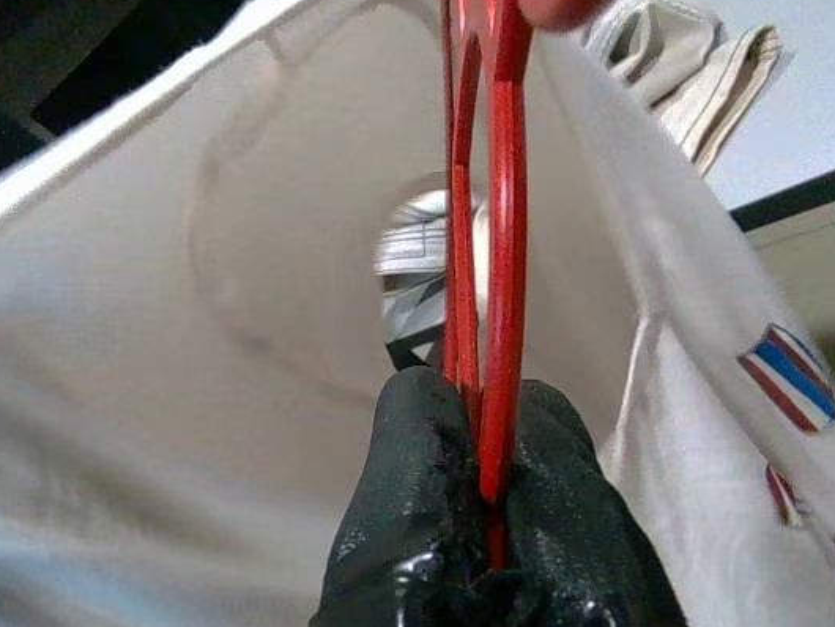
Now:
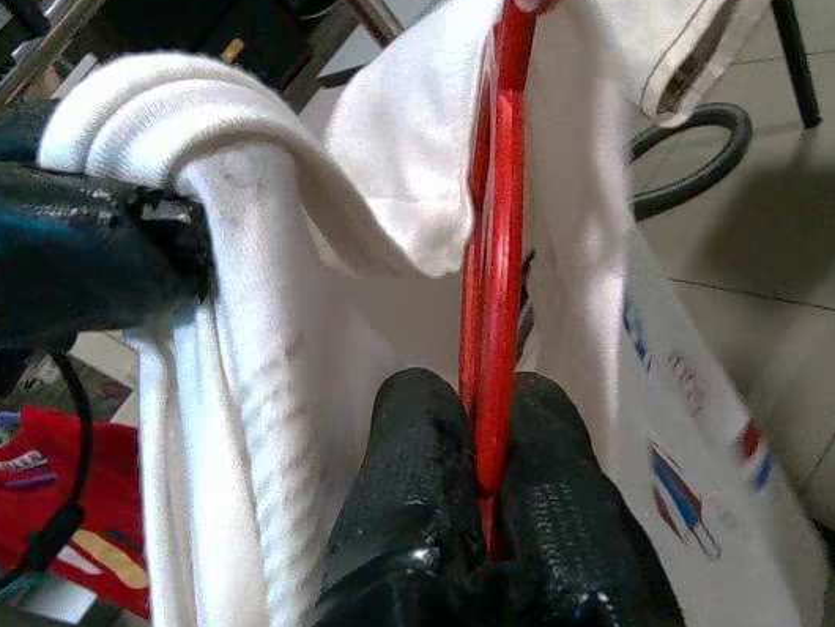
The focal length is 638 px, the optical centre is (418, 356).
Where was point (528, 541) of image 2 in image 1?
on the gripper
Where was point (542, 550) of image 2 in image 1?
on the gripper
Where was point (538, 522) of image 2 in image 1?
on the gripper
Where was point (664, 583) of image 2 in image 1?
on the gripper
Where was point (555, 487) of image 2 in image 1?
on the gripper
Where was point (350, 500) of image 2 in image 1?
on the gripper
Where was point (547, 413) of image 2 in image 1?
on the gripper
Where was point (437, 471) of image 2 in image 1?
on the gripper
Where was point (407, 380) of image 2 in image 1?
on the gripper
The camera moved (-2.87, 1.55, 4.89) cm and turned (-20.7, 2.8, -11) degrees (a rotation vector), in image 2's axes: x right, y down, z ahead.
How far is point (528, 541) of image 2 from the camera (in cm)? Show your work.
Match in image 1: it moves with the camera, so can't triangulate
Estimated depth: about 6.1 cm
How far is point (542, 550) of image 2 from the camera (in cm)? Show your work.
Match in image 1: it moves with the camera, so can't triangulate
Estimated depth: about 6.0 cm
